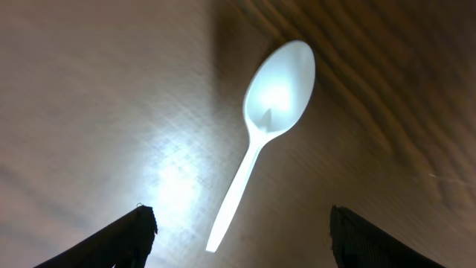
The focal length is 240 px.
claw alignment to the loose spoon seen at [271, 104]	2 centimeters right and 2 centimeters up
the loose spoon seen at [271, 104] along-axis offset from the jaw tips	8 centimeters
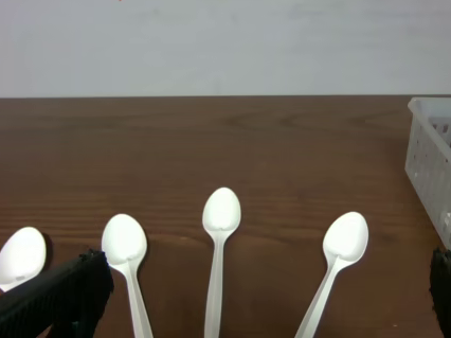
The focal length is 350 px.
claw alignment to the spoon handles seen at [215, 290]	4 centimeters left and 15 centimeters down
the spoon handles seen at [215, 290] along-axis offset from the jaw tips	13 centimeters
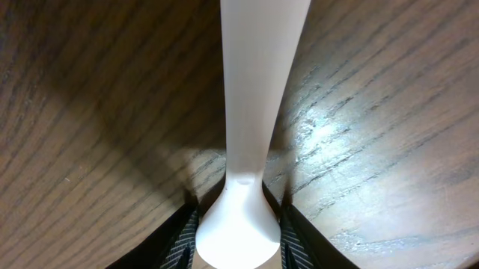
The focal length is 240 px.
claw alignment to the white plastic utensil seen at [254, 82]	0 centimeters right and 6 centimeters up
